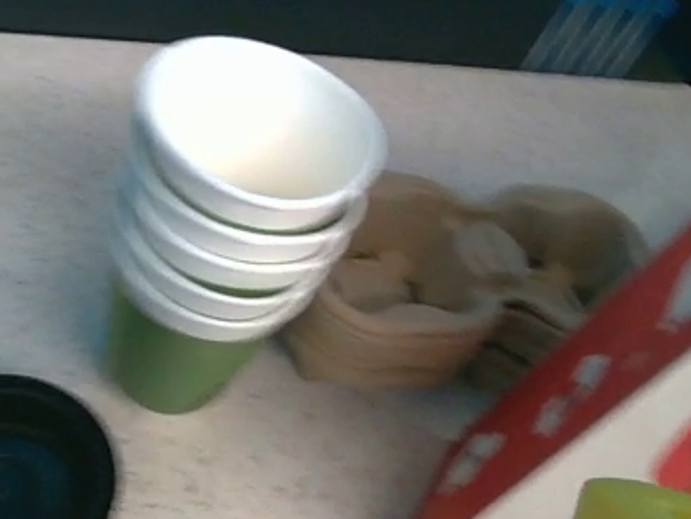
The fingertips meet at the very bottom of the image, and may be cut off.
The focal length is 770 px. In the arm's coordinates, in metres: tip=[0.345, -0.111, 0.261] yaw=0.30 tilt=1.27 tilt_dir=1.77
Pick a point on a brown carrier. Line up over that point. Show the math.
Brown carrier: pixel (464, 281)
Spot straight below the gripper: below the picture
Offset right in the picture ~ 0.159 m
Offset up in the picture ~ 0.216 m
Picture right, in the arm's axes = (cos(yaw), sin(yaw)) = (cos(0.30), sin(0.30)) = (0.955, 0.296)
Picture up, in the arm's axes = (-sin(yaw), cos(yaw)) = (-0.296, 0.955)
Move = offset right * picture right + offset up * picture up = 0.159 * (0.955, 0.296) + 0.216 * (-0.296, 0.955) = (0.088, 0.253) m
New position = tip + move = (0.345, -0.111) + (0.088, 0.253) = (0.433, 0.142) m
Distance to move = sqrt(0.088**2 + 0.253**2) = 0.268 m
Lined up before the move (within 0.02 m)? 0.268 >= 0.02, so no
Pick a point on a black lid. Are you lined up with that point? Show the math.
Black lid: pixel (2, 494)
Spot straight below the gripper: below the picture
Offset right in the picture ~ -0.038 m
Offset up in the picture ~ 0.092 m
Picture right, in the arm's axes = (cos(yaw), sin(yaw)) = (cos(0.30), sin(0.30)) = (0.955, 0.296)
Picture up, in the arm's axes = (-sin(yaw), cos(yaw)) = (-0.296, 0.955)
Move = offset right * picture right + offset up * picture up = -0.038 * (0.955, 0.296) + 0.092 * (-0.296, 0.955) = (-0.064, 0.077) m
New position = tip + move = (0.345, -0.111) + (-0.064, 0.077) = (0.281, -0.034) m
Distance to move = sqrt((-0.064)**2 + 0.077**2) = 0.100 m
Lined up (within 0.02 m)? 0.100 >= 0.02, so no
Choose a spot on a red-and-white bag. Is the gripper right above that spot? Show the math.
Red-and-white bag: pixel (688, 414)
Spot straight below the gripper: below the picture
Offset right in the picture ~ 0.140 m
Offset up in the picture ~ 0.072 m
Picture right, in the arm's axes = (cos(yaw), sin(yaw)) = (cos(0.30), sin(0.30)) = (0.955, 0.296)
Picture up, in the arm's axes = (-sin(yaw), cos(yaw)) = (-0.296, 0.955)
Move = offset right * picture right + offset up * picture up = 0.140 * (0.955, 0.296) + 0.072 * (-0.296, 0.955) = (0.112, 0.110) m
New position = tip + move = (0.345, -0.111) + (0.112, 0.110) = (0.457, -0.001) m
Distance to move = sqrt(0.112**2 + 0.110**2) = 0.157 m
Lined up (within 0.02 m)? 0.157 >= 0.02, so no
